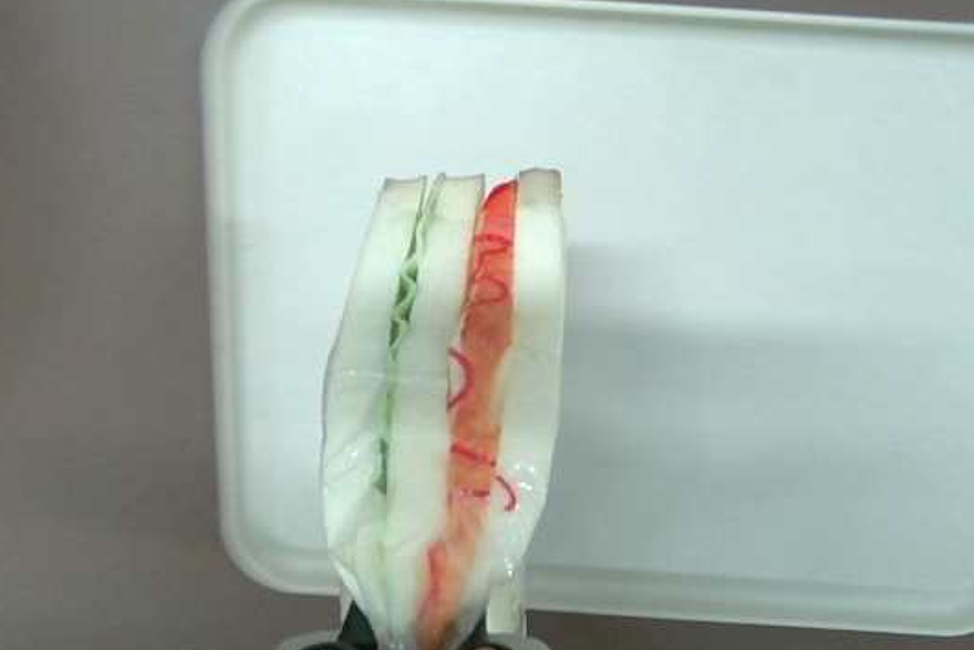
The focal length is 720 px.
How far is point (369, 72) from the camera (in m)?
0.290
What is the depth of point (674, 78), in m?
0.286
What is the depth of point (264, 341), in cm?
32.2
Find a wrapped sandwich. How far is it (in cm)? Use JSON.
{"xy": [444, 429], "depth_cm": 13.3}
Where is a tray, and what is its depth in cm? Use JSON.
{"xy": [807, 290], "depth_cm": 30.6}
